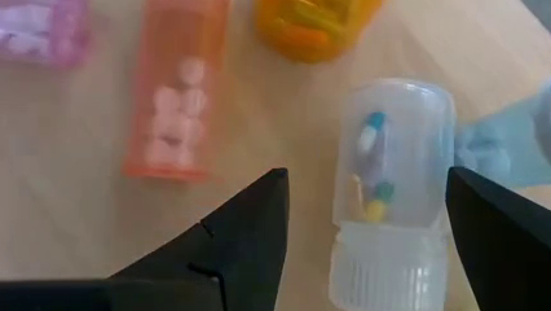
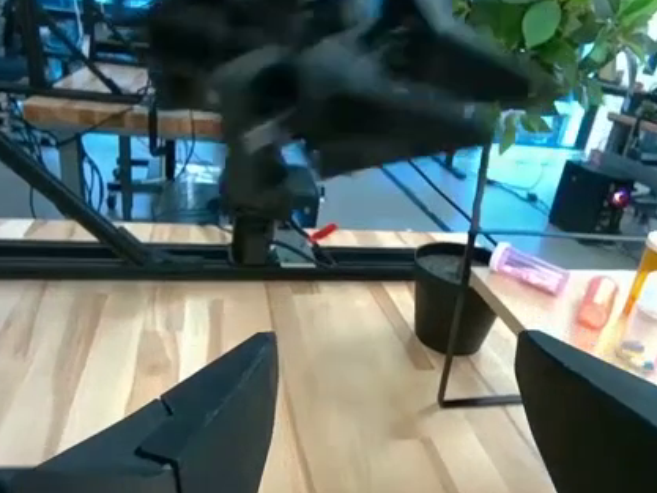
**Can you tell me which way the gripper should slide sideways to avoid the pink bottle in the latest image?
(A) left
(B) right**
A

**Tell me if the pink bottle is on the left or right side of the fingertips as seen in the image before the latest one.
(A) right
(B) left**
B

